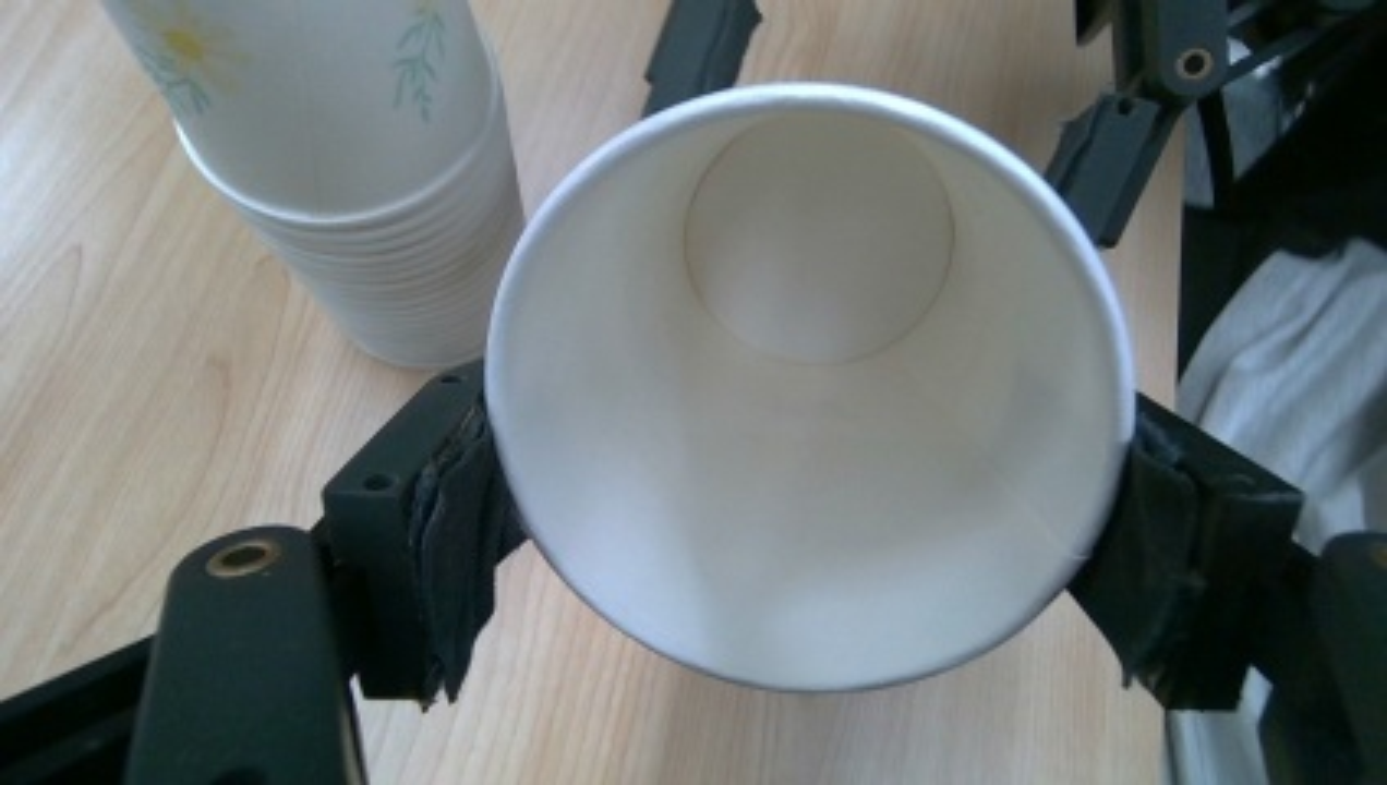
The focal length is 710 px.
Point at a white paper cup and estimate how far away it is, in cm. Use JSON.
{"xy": [812, 364], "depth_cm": 15.4}
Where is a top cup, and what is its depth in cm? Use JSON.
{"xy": [325, 93], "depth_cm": 12.8}
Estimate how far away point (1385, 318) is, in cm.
29.1
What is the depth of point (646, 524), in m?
0.099
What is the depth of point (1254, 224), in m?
0.354
